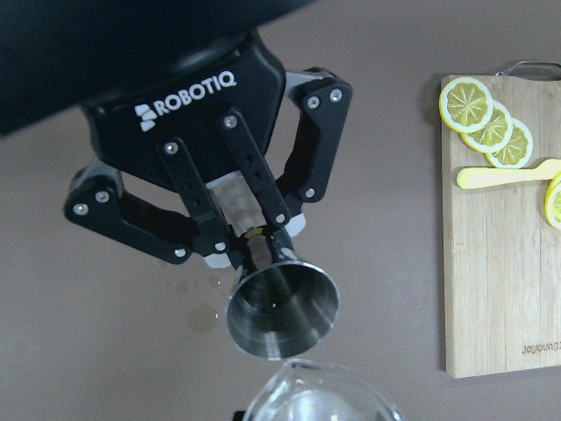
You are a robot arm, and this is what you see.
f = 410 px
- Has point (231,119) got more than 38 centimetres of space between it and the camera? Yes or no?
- no
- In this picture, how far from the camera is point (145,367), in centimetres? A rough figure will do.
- 40 centimetres, roughly.
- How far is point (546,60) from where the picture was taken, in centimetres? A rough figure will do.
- 46 centimetres, roughly.
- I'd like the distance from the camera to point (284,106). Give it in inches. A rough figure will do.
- Roughly 16 inches from the viewpoint.
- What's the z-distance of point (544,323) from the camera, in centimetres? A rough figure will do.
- The depth is 46 centimetres.
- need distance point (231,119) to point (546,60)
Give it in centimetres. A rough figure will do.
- That's roughly 46 centimetres.
